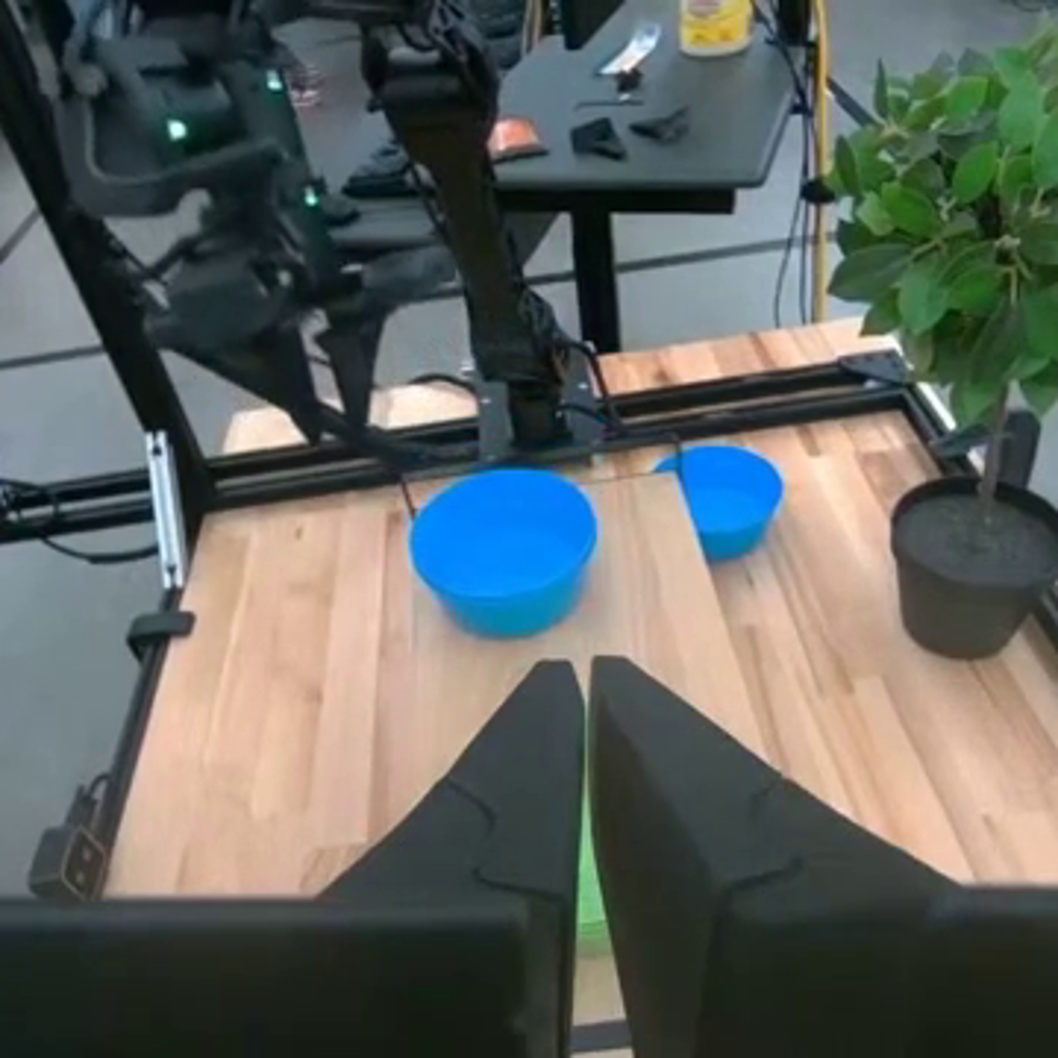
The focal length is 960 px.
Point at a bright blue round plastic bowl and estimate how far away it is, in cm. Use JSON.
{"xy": [506, 530], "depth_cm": 64.2}
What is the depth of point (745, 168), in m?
1.098
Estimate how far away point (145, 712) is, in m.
0.802
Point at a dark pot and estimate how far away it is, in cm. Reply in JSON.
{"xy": [983, 556], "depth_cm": 67.9}
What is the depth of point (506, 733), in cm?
8.3
